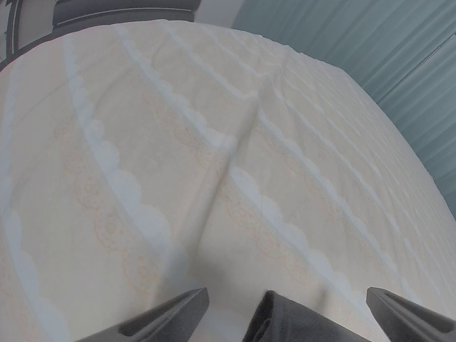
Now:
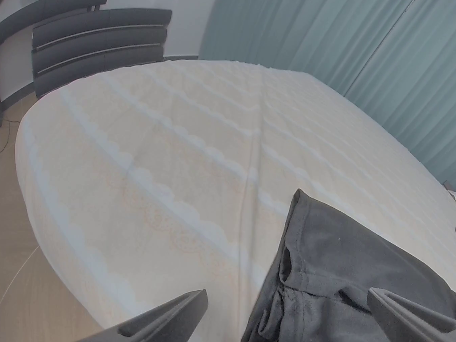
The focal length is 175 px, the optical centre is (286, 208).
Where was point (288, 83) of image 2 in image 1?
[317, 74]
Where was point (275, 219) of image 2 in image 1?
out of view
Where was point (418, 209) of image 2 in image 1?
[438, 270]
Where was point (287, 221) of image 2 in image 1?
out of view
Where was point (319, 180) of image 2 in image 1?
[324, 250]
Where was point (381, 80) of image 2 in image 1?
[421, 96]
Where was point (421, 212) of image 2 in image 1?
[440, 274]
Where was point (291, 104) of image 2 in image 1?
[313, 100]
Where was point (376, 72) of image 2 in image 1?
[417, 86]
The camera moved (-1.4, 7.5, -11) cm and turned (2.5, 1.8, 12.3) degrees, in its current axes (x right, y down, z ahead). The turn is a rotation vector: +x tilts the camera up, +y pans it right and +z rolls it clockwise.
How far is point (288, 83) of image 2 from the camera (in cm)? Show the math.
Same point in image 1: (317, 74)
Lens distortion: too large to triangulate
Depth by eye ≈ 55.8 cm
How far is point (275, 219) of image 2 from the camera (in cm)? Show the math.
Same point in image 1: out of view, so can't triangulate
Depth by eye ≈ 17.2 cm
